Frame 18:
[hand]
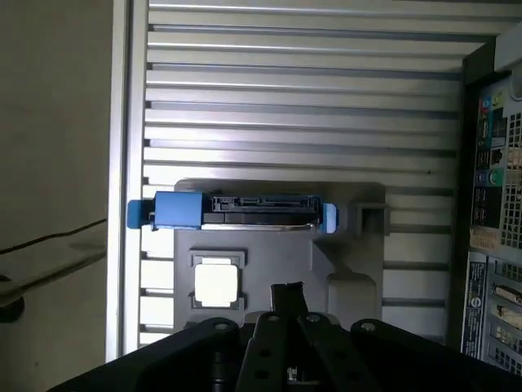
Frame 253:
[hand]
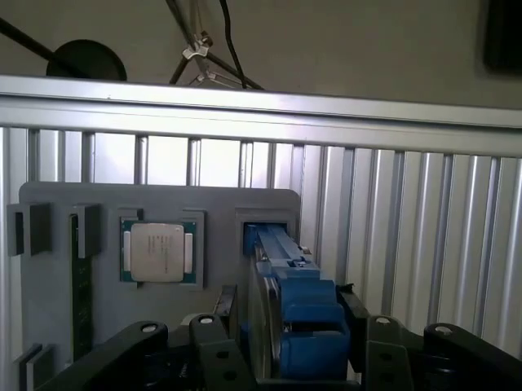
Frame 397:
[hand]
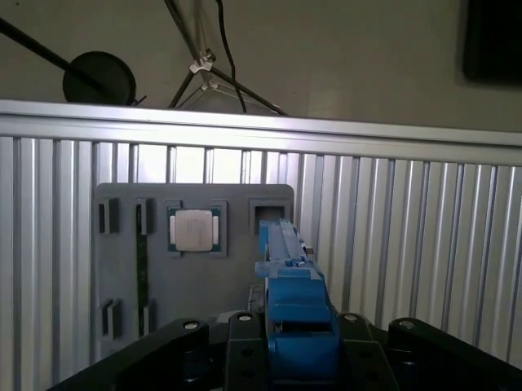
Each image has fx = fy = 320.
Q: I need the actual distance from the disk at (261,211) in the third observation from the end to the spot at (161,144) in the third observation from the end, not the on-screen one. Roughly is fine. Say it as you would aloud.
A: Twenty centimetres.
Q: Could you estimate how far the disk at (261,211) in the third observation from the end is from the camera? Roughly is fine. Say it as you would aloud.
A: Eighteen centimetres.
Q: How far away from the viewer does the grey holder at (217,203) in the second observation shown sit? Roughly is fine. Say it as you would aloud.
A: Twenty-four centimetres.
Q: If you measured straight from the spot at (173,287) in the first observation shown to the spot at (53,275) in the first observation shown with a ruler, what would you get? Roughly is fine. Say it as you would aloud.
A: Thirty-five centimetres.
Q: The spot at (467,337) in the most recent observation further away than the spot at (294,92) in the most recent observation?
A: No.
